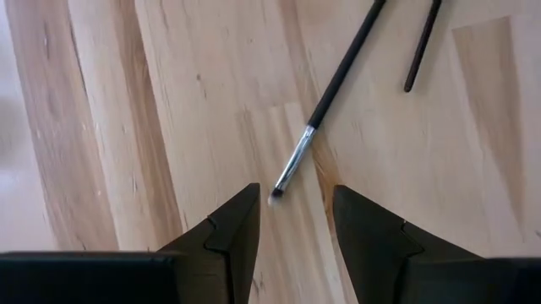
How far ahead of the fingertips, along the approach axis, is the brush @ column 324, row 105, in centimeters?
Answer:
The brush @ column 324, row 105: 6.4 centimeters.
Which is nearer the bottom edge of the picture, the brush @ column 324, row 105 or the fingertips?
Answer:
The fingertips are nearer the bottom of the picture than the brush @ column 324, row 105.
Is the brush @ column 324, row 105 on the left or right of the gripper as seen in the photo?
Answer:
My answer: right.
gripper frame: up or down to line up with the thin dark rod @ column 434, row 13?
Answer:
Go up.
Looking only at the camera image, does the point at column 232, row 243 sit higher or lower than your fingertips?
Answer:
In the camera image, the point at column 232, row 243 appears lower than the fingertips.
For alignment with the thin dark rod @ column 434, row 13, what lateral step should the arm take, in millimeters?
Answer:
About 83 millimeters right, I think.
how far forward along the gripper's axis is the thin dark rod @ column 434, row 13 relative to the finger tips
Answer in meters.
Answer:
Something like 0.078 meters.
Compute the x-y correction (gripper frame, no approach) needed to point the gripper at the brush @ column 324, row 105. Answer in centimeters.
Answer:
You'd move 2.0 centimeters right and 2.8 centimeters up.
